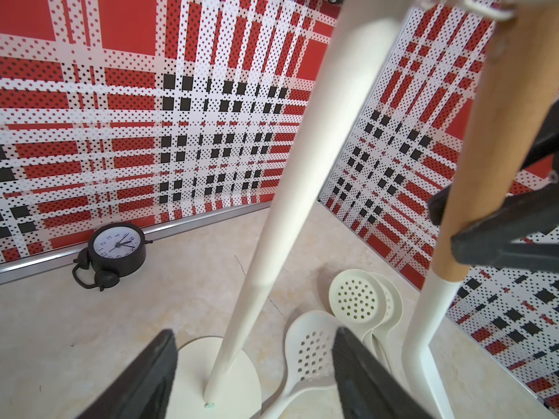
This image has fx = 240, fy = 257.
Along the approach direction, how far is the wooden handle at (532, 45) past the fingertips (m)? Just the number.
0.018
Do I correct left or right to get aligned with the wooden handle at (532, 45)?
right
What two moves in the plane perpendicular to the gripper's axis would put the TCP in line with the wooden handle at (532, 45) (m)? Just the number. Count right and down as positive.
0.080, -0.096
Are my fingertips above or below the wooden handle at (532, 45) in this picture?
below
